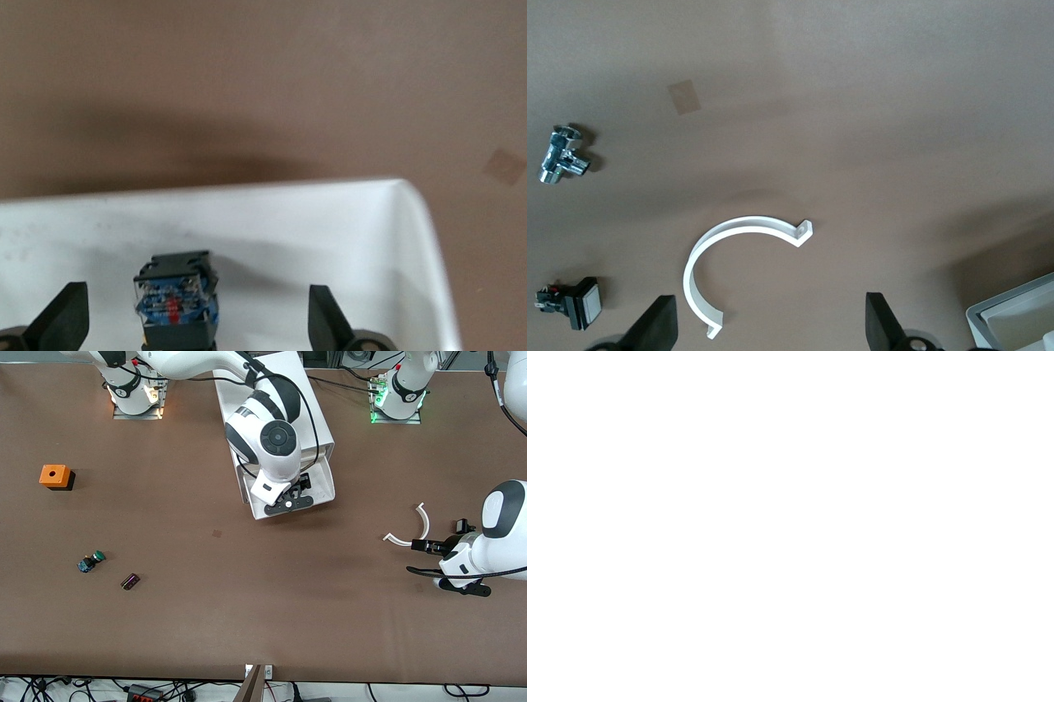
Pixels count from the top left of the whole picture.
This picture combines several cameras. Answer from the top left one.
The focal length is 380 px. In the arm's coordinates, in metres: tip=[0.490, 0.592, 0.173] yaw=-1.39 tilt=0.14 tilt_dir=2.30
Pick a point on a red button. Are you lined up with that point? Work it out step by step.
Red button: at (177, 311)
Going straight down, the gripper lands at: (217, 241)
Error right in the picture ≈ -0.017 m
Error up in the picture ≈ -0.026 m
Picture right, in the arm's axes = (cos(yaw), sin(yaw)) = (cos(-1.39), sin(-1.39)) = (0.180, -0.984)
Picture up, in the arm's axes = (-sin(yaw), cos(yaw)) = (0.984, 0.180)
Move = error right · picture right + error up · picture up = -0.017 · (0.180, -0.984) + (-0.026) · (0.984, 0.180) = (-0.029, 0.012) m
Target = tip + move = (0.490, 0.592) + (-0.029, 0.012) = (0.461, 0.604) m
Length of the move = √((-0.029)² + 0.012²) = 0.031 m
Lined up (within 0.02 m)? 0.031 ≥ 0.02, so no
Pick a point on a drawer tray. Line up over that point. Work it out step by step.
Drawer tray: at (350, 241)
Going straight down, the gripper lands at: (217, 241)
Error right in the picture ≈ 0.075 m
Error up in the picture ≈ -0.001 m
Picture right, in the arm's axes = (cos(yaw), sin(yaw)) = (cos(-1.39), sin(-1.39)) = (0.180, -0.984)
Picture up, in the arm's axes = (-sin(yaw), cos(yaw)) = (0.984, 0.180)
Move = error right · picture right + error up · picture up = 0.075 · (0.180, -0.984) + (-0.001) · (0.984, 0.180) = (0.013, -0.074) m
Target = tip + move = (0.490, 0.592) + (0.013, -0.074) = (0.503, 0.518) m
Length of the move = √(0.013² + (-0.074)²) = 0.075 m
Lined up before the move (within 0.02 m)? 0.075 ≥ 0.02, so no
